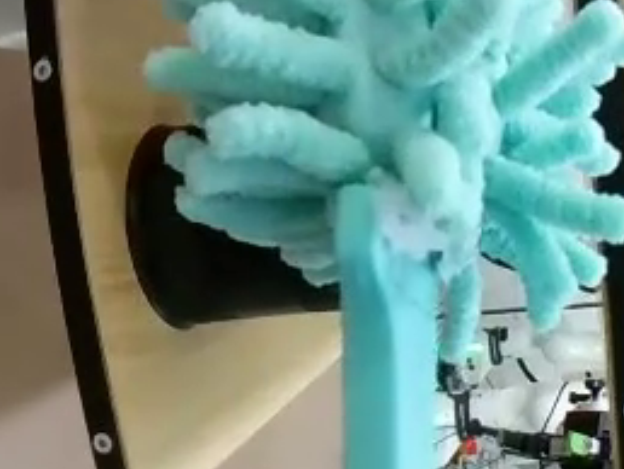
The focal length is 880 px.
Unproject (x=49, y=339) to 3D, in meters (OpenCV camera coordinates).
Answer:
(-0.164, 0.061, 0.527)

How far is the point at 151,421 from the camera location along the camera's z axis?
0.317 meters

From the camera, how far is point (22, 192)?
1.707ft

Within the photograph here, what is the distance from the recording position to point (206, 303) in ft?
1.115

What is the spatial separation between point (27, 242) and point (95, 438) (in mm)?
252

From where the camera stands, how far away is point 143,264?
1.053ft

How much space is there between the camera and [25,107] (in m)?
0.528

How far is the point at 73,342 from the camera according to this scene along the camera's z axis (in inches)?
11.56

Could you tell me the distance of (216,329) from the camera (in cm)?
38.0

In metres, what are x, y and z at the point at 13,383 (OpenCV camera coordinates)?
(-0.175, 0.081, 0.487)

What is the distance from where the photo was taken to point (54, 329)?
1.756 ft

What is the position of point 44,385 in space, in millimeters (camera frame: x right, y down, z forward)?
(-164, 87, 514)

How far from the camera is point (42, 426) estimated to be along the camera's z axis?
0.505 metres

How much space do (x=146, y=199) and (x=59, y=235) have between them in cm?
4.2
